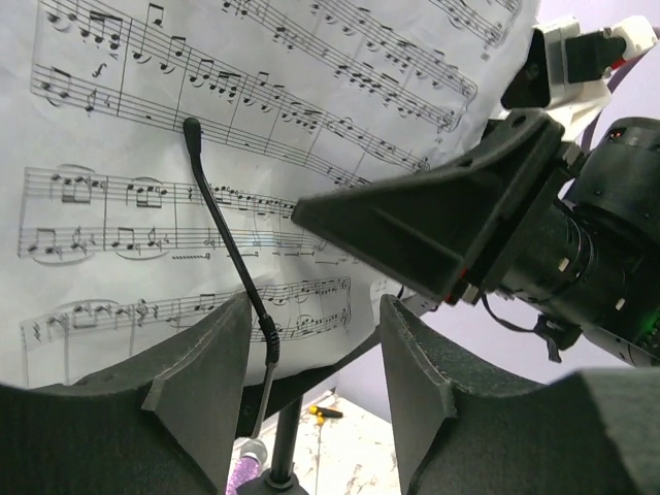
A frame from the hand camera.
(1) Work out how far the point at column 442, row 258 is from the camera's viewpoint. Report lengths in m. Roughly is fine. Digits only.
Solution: 0.19
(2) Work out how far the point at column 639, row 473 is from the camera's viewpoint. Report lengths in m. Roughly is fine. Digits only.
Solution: 0.03
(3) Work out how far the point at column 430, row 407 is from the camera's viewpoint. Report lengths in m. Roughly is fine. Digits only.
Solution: 0.07
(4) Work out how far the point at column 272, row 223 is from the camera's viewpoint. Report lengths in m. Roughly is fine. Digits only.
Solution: 0.18
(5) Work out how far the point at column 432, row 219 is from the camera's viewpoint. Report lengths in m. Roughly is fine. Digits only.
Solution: 0.18
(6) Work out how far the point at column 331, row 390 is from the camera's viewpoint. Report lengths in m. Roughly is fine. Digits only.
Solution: 1.06
